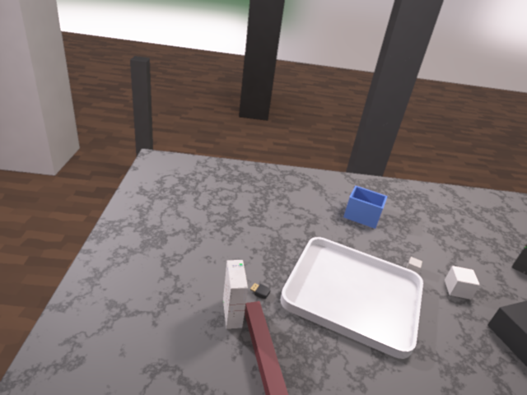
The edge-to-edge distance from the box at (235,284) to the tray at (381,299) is 2.6 in.
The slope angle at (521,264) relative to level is 90 deg.
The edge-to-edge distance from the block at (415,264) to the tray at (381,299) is 0.5 in.
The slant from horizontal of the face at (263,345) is 0 deg.
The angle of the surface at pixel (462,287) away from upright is 0 deg.
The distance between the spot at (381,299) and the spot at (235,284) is 10.2 in.
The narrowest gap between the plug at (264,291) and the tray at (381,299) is 0.7 in.
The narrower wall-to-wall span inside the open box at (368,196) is 1.8 in.
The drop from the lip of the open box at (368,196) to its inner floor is 1.9 in.
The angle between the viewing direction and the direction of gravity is 56 deg.
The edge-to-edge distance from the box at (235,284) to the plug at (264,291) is 1.0 in.
